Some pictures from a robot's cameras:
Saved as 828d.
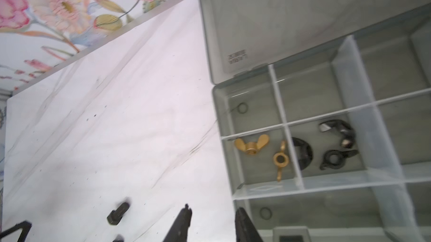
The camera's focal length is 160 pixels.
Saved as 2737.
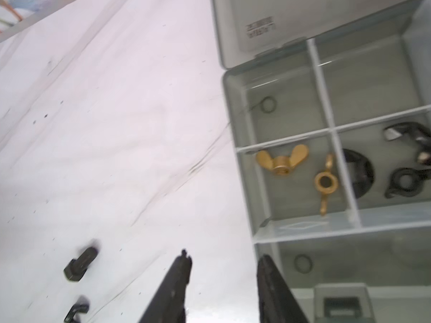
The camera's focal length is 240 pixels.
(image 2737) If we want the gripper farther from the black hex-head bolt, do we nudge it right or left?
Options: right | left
right
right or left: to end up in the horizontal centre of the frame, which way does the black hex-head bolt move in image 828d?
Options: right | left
right
